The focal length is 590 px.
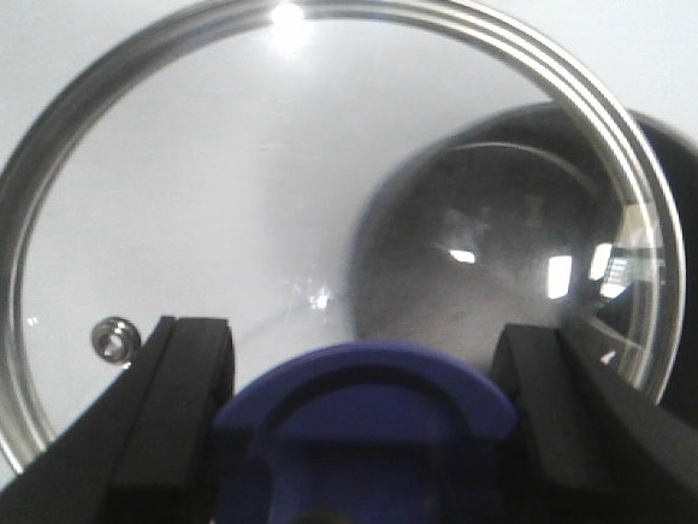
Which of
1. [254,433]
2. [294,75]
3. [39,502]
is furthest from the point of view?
[294,75]

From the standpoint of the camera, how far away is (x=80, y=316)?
296mm

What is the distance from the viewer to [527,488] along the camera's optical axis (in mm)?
86

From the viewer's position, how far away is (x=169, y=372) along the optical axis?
0.095 m

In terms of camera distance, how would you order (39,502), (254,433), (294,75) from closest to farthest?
(39,502) → (254,433) → (294,75)

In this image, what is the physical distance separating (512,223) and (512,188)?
0.054 ft

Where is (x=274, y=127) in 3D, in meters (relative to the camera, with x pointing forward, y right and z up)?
(0.292, -0.037, 0.067)

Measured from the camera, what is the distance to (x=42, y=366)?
0.973ft

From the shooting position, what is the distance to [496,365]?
0.360ft

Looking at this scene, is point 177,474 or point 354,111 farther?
point 354,111

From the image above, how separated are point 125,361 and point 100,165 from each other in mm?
97

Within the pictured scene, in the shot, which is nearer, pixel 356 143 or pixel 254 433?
pixel 254 433

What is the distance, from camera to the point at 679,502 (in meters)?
0.068

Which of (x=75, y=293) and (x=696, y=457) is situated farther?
(x=75, y=293)

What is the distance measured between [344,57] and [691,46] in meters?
0.182

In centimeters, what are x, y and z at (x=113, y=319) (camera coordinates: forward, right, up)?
(29.8, -11.6, -2.8)

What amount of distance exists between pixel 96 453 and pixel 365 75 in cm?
24.8

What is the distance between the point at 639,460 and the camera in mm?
76

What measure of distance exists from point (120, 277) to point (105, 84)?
0.143m

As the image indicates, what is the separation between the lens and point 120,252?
295 millimetres

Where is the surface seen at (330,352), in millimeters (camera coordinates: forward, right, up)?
(94, -3, -14)

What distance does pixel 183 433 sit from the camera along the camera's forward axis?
0.274 ft

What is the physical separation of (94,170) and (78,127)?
0.396 feet
